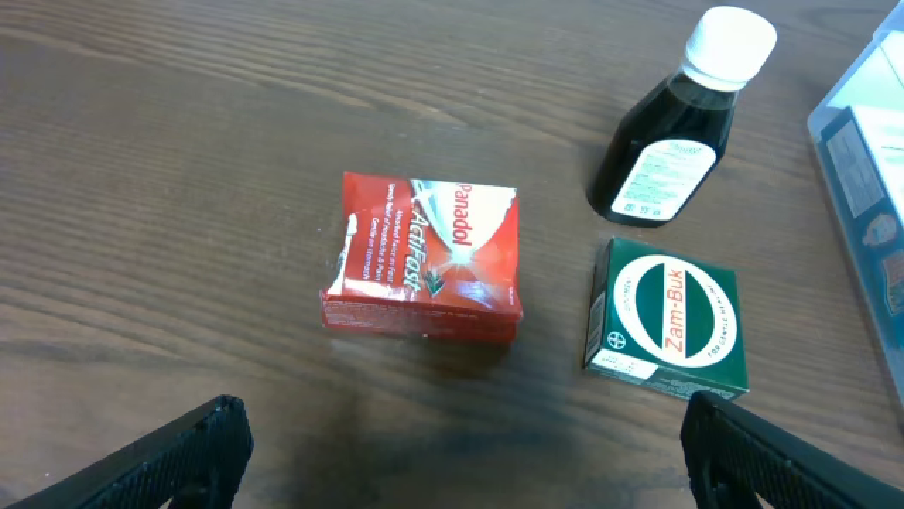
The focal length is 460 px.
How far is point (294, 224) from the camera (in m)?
0.24
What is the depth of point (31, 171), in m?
0.24
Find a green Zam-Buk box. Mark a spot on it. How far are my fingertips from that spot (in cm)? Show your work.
Where the fingertips would meet: at (451, 418), depth: about 9.5 cm
Green Zam-Buk box: at (664, 324), depth: about 19.9 cm
Ahead = object depth - fingertip depth = 19.9 - 9.5 = 10.4 cm
Right of the fingertips: about 9.2 cm
Down from the fingertips: about -0.4 cm
Total distance = sqrt(ahead^2 + right^2 + down^2) = sqrt(10.4^2 + 9.2^2 + (-0.4)^2) = 13.9 cm
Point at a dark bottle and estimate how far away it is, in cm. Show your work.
Location: (670, 140)
Opposite edges: (650, 92), (725, 149)
Span in pixels = sqrt((725 - 650)^2 + (149 - 92)^2) = 94 px
Actual span: about 4.5 cm
Distance = focal length * actual span / span in pixels = 460 * 4.5 / 94 = 22.0 cm
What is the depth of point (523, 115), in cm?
30.7
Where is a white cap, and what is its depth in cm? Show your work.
Location: (732, 40)
Opposite edges: (696, 30), (759, 67)
Span in pixels = sqrt((759 - 696)^2 + (67 - 30)^2) = 73 px
Actual span: about 2.9 cm
Distance = focal length * actual span / span in pixels = 460 * 2.9 / 73 = 18.3 cm
